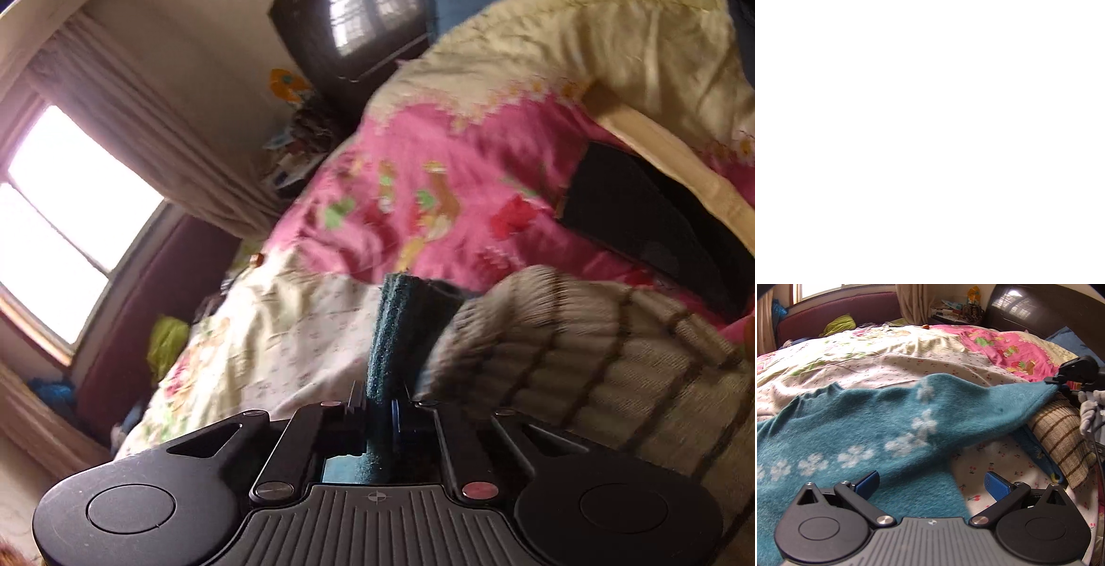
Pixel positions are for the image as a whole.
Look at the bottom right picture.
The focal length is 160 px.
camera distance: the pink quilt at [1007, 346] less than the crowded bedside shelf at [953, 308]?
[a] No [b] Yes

[b] Yes

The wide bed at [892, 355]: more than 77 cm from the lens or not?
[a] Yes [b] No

[b] No

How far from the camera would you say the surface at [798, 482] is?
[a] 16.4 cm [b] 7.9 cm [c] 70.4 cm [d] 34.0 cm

[a] 16.4 cm

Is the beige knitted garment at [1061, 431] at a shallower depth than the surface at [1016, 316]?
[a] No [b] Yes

[b] Yes

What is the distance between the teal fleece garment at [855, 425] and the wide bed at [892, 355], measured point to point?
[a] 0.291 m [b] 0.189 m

[a] 0.291 m

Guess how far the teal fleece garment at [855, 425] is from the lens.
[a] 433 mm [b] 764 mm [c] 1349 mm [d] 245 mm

[d] 245 mm

